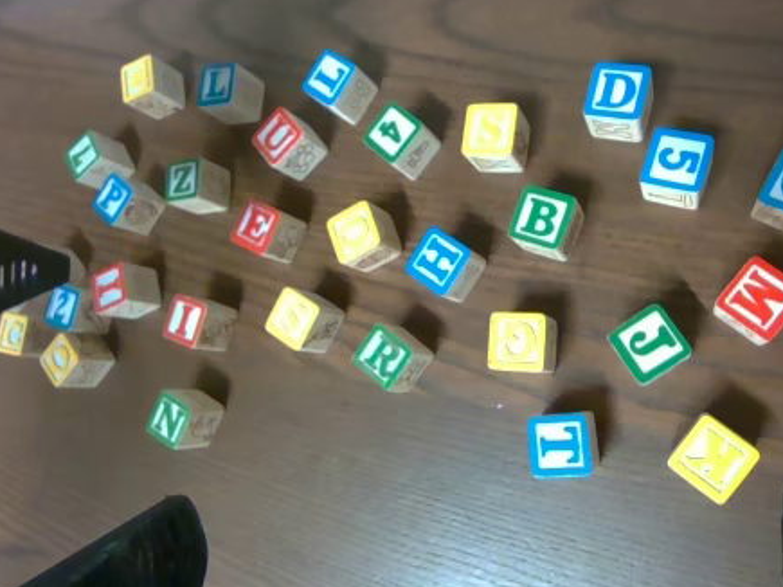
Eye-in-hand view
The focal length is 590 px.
Is the green cube @ (650, 344) inside 5 in of the manipulator's finger tips? Format: JSON
Answer: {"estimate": false}
From fingertips to the yellow cube @ (713, 458), what's the distance in inches? Format: JSON
Answer: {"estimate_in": 8}
